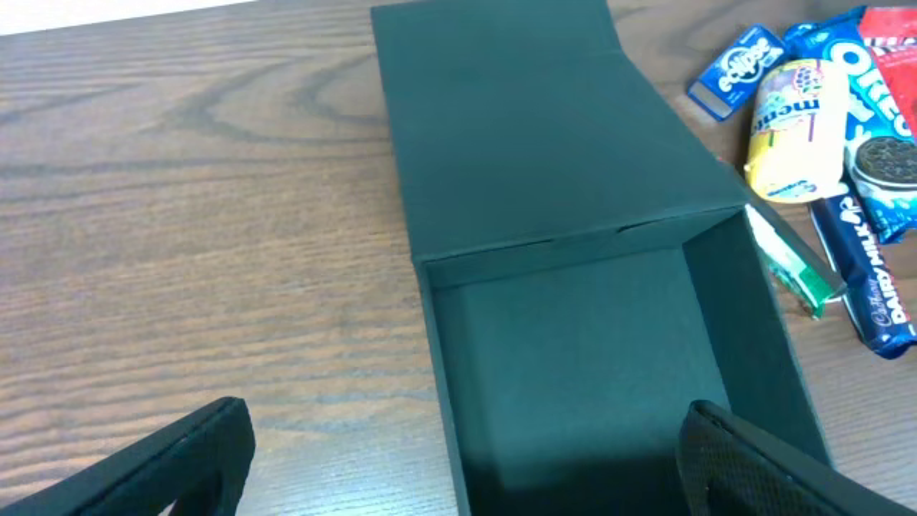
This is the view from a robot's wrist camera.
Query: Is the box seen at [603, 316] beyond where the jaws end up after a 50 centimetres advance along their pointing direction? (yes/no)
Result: No.
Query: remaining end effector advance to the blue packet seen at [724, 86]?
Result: Around 12.4 inches forward.
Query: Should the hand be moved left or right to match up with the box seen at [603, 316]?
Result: That's right.
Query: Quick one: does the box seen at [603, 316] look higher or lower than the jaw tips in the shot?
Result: In the shot, the box seen at [603, 316] appears higher than the jaw tips.
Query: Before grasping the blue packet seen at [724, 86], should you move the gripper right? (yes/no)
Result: Yes.
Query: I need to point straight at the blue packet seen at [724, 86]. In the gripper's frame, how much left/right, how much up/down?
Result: Move 8.1 inches right and 1.3 inches up.
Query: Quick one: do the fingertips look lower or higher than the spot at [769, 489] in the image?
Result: The fingertips are higher in the image.
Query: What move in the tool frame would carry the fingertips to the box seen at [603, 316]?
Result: Shift 4.0 inches right, 4.4 inches down and 8.4 inches forward.
